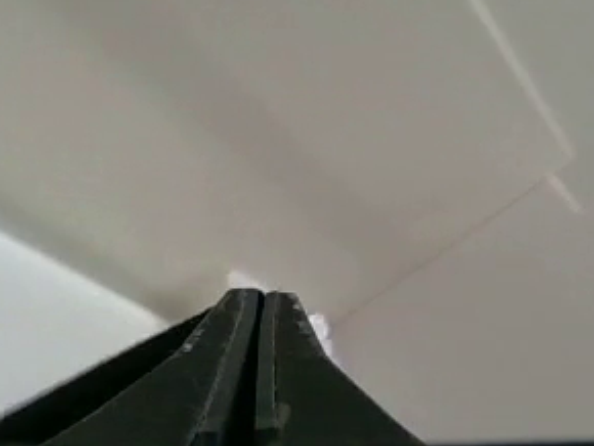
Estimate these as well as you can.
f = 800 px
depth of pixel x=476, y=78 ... 93.8 centimetres
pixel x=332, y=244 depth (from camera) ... 107.8 centimetres
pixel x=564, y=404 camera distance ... 96.0 centimetres
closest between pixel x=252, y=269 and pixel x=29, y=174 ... pixel x=29, y=174
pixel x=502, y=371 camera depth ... 102.3 centimetres
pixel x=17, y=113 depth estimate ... 78.9 centimetres
